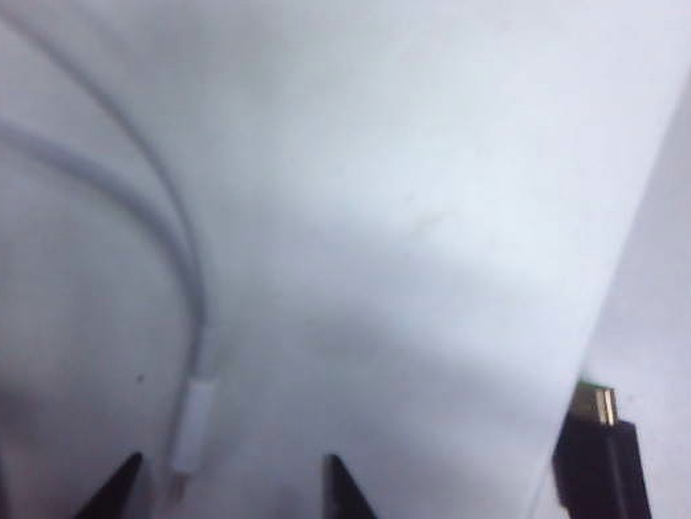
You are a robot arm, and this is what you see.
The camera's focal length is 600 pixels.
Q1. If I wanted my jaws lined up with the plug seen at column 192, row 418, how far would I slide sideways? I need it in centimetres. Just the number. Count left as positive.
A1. +1.2

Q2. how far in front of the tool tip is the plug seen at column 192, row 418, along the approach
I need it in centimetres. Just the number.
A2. 2.6

